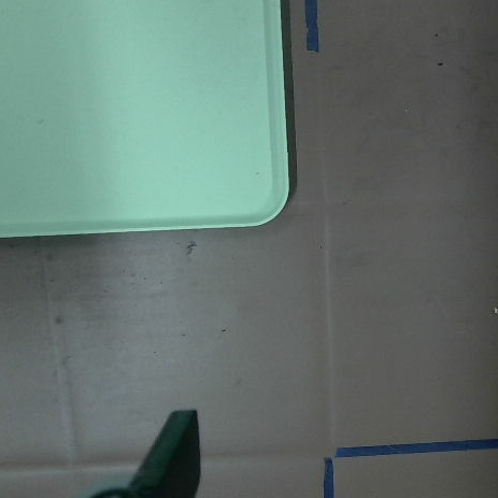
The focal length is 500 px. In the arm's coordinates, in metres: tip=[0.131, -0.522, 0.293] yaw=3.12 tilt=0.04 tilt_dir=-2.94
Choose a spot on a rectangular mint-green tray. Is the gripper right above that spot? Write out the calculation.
Rectangular mint-green tray: at (116, 101)
Going straight down, the gripper lands at: (316, 274)
Gap right in the image ~ -0.164 m
Gap up in the image ~ 0.153 m
Image right, in the arm's axes = (cos(yaw), sin(yaw)) = (cos(3.12), sin(3.12)) = (-1.000, 0.022)
Image up, in the arm's axes = (-sin(yaw), cos(yaw)) = (-0.022, -1.000)
Move = gap right * image right + gap up * image up = -0.164 * (-1.000, 0.022) + 0.153 * (-0.022, -1.000) = (0.161, -0.157) m
Target = tip + move = (0.131, -0.522) + (0.161, -0.157) = (0.292, -0.679) m
Distance to move = sqrt(0.161**2 + (-0.157)**2) = 0.225 m
Lined up (within 0.02 m)? 0.225 >= 0.02, so no
